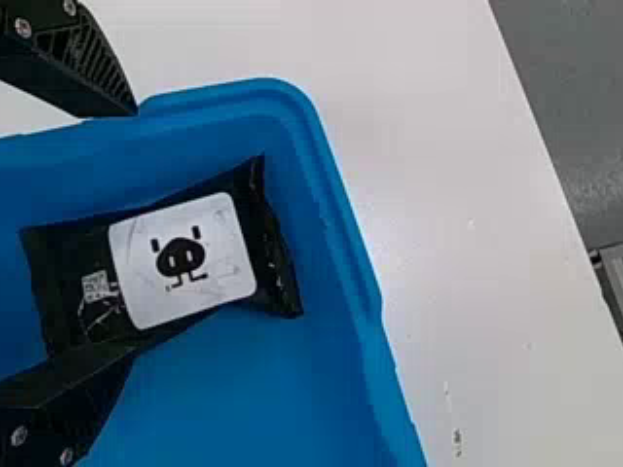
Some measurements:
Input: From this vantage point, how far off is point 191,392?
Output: 23.5cm.
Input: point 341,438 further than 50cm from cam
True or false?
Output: False.
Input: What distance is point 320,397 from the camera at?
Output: 24.3cm.
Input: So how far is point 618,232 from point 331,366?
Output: 139.3cm.
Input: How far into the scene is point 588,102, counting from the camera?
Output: 137.4cm.
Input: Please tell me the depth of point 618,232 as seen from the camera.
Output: 128.9cm.
